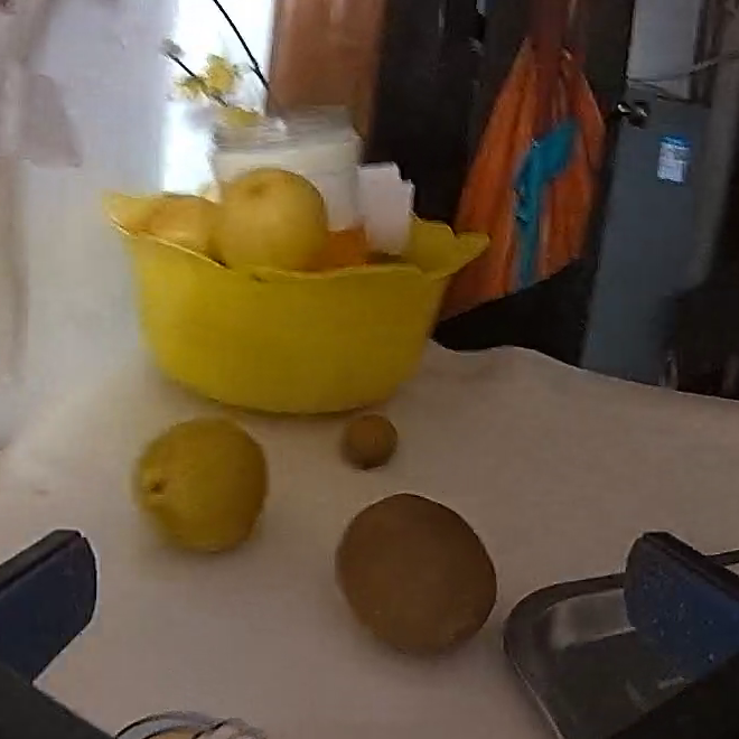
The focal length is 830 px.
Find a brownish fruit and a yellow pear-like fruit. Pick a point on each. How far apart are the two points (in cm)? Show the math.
Brownish fruit: pixel (411, 569), depth ≈ 27.5 cm
Yellow pear-like fruit: pixel (274, 215), depth ≈ 36.9 cm
Difference across the image ≈ 14.5 cm
Depth difference = 36.9 - 27.5 = 9.4 cm
Distance = √(difference across the image² + depth difference²) = √(14.5² + 9.4²) = 17.3 cm
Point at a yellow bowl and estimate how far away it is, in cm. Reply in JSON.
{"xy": [269, 342], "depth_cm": 40.9}
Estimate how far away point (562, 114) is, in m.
1.129
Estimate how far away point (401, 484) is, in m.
0.402
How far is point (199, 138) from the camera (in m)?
0.503
